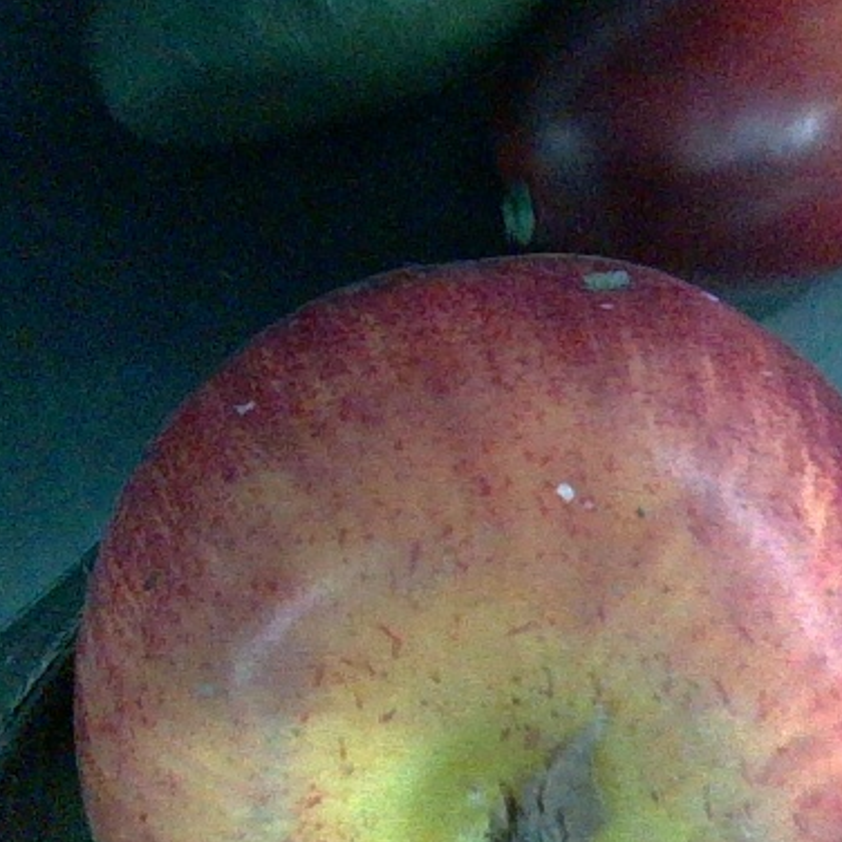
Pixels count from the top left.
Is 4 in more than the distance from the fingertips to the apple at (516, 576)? Yes.
